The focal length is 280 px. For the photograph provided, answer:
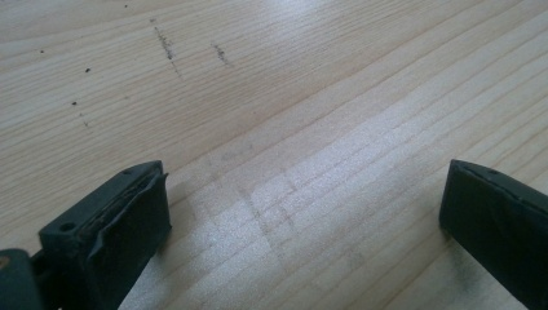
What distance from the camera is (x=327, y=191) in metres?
0.102

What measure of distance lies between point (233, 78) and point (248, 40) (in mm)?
23

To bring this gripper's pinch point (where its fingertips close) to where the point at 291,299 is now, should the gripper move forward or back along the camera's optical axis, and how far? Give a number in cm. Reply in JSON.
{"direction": "back", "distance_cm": 2.4}

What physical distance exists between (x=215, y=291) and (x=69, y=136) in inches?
3.35

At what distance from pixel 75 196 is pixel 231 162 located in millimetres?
58

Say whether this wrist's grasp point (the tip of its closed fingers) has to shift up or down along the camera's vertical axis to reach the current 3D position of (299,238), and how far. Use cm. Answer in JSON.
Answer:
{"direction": "down", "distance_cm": 2.6}

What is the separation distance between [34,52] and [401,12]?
179 millimetres

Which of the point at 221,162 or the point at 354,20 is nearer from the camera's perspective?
the point at 221,162

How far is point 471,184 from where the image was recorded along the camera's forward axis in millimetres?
69

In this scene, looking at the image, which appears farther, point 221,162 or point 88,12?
point 88,12

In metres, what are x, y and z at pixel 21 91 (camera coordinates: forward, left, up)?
(0.121, 0.111, 0.028)

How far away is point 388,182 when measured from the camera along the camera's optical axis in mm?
103

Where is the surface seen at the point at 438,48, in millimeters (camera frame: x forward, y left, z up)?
(131, -77, 50)

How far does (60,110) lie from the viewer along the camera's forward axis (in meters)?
0.117

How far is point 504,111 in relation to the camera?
0.383 ft

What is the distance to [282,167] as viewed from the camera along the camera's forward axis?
0.106 meters

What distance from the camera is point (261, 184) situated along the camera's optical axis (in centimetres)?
10.3

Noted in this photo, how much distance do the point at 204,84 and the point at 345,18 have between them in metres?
0.077

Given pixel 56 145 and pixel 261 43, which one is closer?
pixel 56 145

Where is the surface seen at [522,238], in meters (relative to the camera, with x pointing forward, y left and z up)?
(0.058, -0.051, -0.017)

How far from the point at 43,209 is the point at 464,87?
175mm

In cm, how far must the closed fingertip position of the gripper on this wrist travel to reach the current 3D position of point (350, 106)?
3.2

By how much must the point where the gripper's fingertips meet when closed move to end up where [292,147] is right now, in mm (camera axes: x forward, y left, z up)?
(-2, 3, 5)

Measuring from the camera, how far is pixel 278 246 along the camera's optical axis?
9.4cm

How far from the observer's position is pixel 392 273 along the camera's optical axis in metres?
0.091
